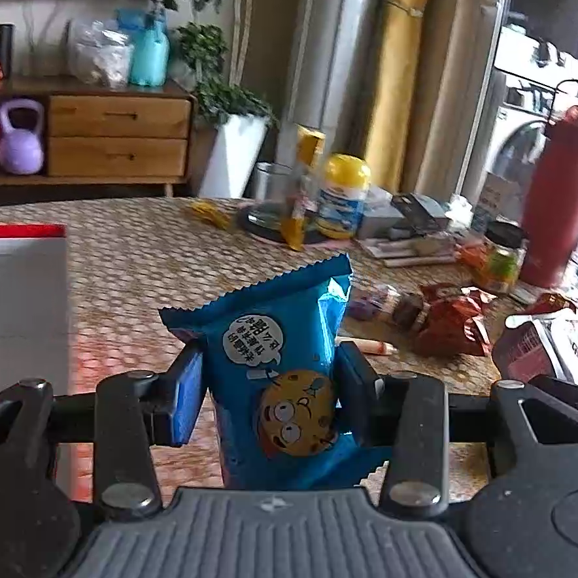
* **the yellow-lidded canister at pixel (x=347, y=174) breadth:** 2.5 inches
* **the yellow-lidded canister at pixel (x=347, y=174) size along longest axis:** 4.4 inches
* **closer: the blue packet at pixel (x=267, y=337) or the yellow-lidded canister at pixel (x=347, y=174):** the blue packet
